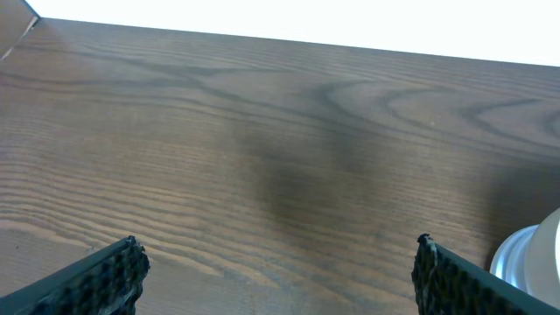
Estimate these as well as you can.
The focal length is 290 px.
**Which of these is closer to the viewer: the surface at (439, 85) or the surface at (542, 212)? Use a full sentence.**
From the camera's viewpoint, the closer of the surface at (439, 85) and the surface at (542, 212) is the surface at (542, 212).

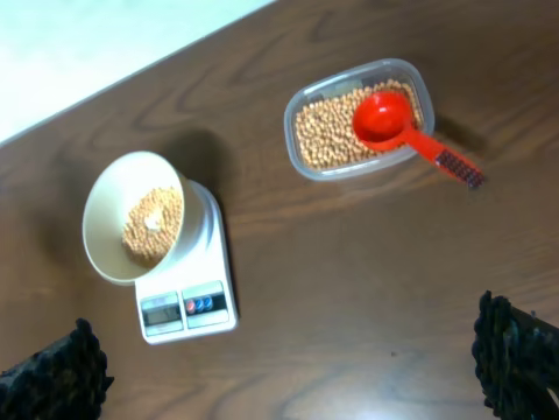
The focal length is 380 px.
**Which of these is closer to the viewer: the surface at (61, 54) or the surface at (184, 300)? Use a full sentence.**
From the camera's viewpoint, the closer of the surface at (61, 54) and the surface at (184, 300) is the surface at (184, 300).

